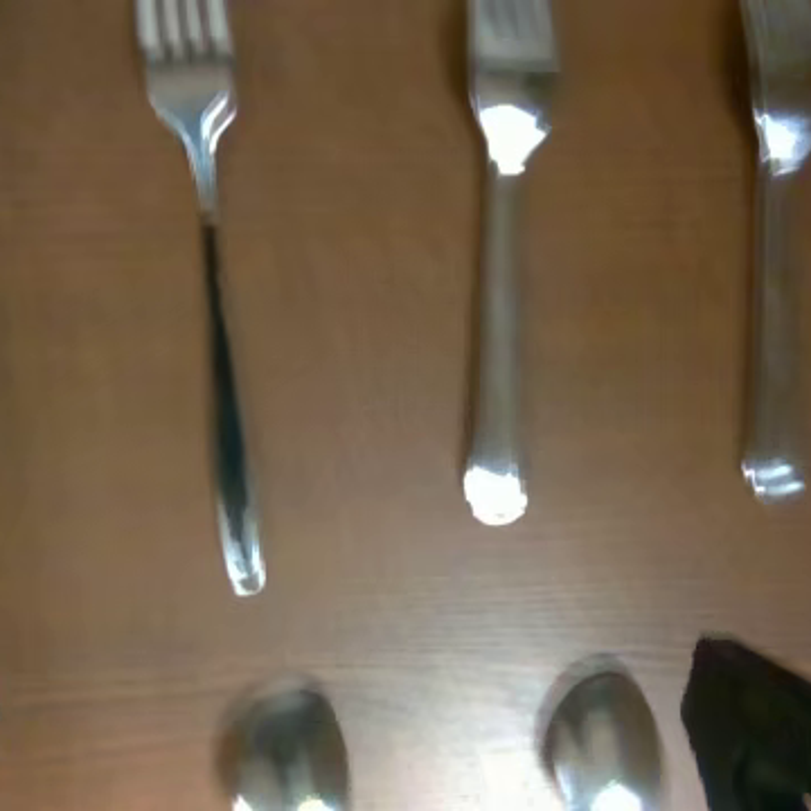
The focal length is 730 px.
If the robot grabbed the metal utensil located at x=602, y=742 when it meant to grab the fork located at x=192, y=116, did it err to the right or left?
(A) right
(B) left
A
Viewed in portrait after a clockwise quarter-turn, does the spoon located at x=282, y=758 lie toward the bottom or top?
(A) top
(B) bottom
A
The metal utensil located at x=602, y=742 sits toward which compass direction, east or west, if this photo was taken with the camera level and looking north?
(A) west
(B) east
B
